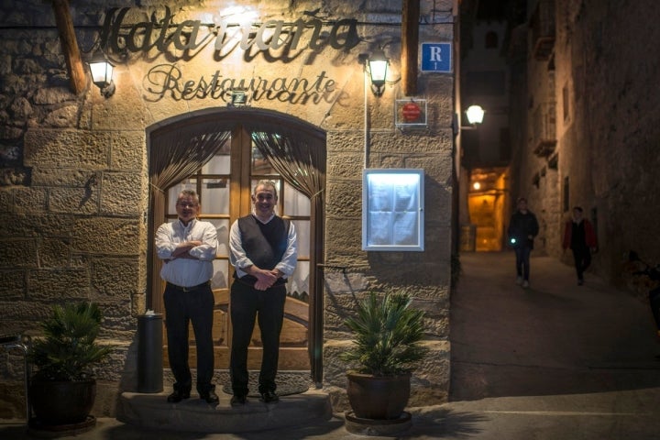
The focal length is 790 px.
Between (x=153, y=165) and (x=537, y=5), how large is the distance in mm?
17347

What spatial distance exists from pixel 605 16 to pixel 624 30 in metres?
1.62

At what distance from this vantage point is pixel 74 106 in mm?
7668

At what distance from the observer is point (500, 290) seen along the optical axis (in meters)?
13.0

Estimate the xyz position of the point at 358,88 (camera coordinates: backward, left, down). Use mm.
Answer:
(-7539, -276, -1255)

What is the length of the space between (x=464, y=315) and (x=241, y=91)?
4.92 metres

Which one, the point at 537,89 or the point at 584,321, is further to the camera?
the point at 537,89

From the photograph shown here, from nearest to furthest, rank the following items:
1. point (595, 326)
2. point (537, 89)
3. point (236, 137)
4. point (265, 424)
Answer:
point (265, 424)
point (236, 137)
point (595, 326)
point (537, 89)

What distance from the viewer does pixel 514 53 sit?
29.0 meters

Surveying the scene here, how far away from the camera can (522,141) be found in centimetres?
2878

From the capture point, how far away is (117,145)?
24.9 ft

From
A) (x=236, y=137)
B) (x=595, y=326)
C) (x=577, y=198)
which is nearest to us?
(x=236, y=137)

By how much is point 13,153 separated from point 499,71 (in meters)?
32.0

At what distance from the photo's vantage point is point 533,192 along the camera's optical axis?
24.4m

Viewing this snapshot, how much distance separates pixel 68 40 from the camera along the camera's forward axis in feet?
24.2

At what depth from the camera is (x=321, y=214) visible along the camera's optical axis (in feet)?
25.2

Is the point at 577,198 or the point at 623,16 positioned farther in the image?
the point at 577,198

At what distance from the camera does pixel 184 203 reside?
22.2ft

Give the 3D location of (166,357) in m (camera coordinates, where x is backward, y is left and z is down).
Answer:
(-7.83, 1.62, 1.36)

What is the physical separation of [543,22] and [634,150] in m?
9.71

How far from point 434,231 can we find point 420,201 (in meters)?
0.32

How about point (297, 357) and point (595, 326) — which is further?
point (595, 326)

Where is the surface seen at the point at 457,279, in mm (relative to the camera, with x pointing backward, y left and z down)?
(-13188, -2134, 987)
